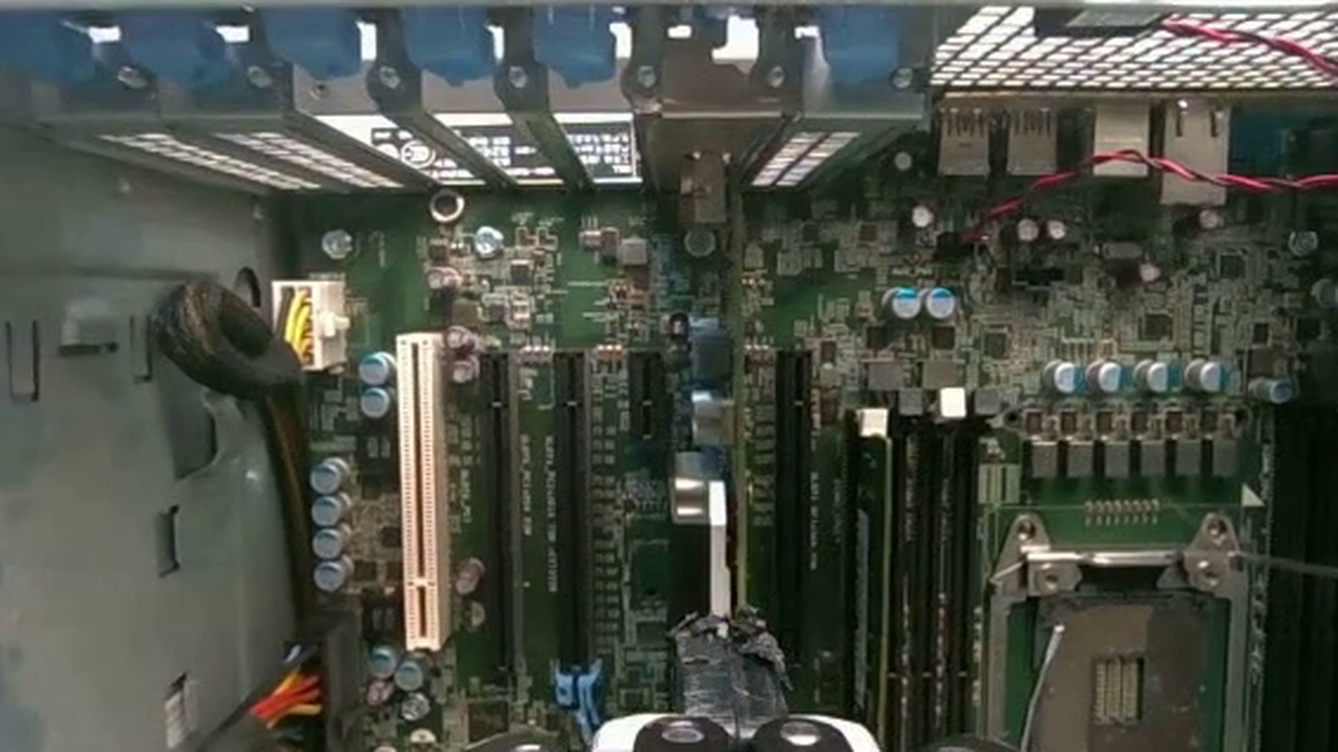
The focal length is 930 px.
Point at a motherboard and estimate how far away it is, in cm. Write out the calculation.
Position in the image: (951, 445)
Endpoints: (312, 425), (1326, 490)
Span in the image = sqrt((1326 - 312)^2 + (490 - 425)^2) = 1016 px
True span ≈ 29.0 cm
Depth = focal length * true span / span in the image = 930 * 29.0 / 1016 = 26.5 cm
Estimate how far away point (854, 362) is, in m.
0.26
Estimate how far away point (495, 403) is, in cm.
25.1
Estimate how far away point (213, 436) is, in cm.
21.9
